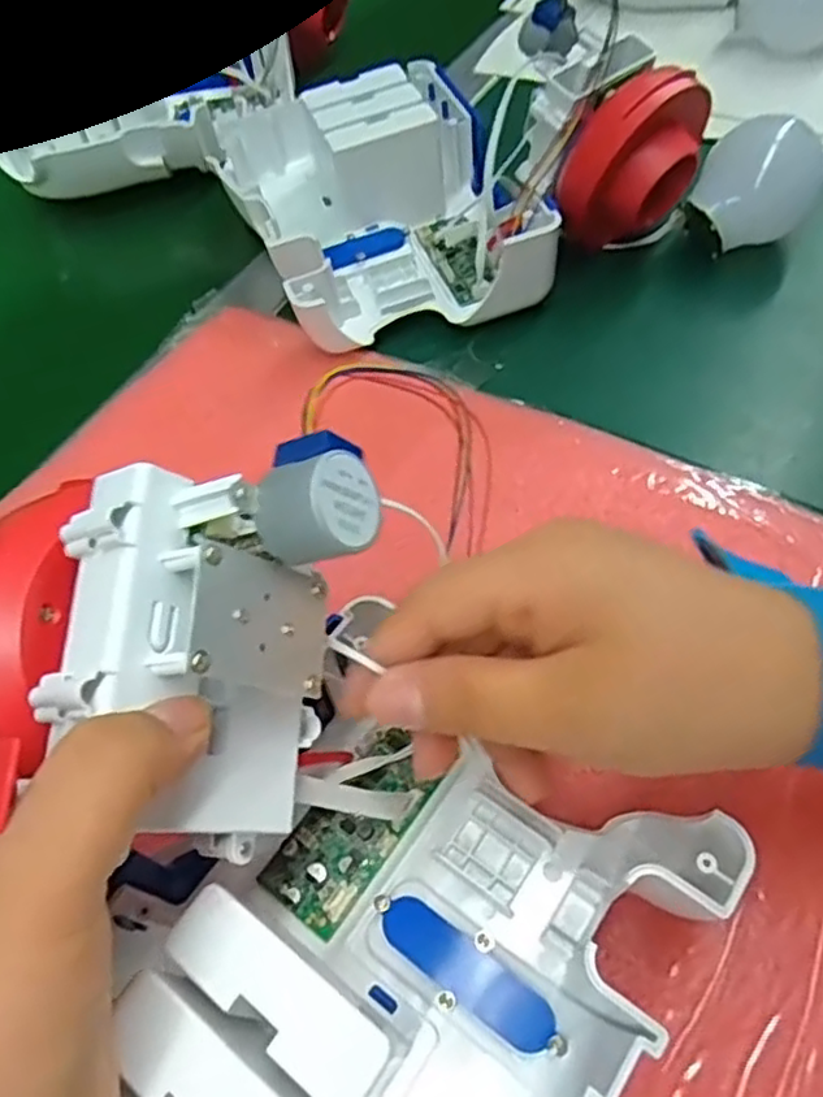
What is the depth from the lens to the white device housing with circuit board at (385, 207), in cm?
42.8
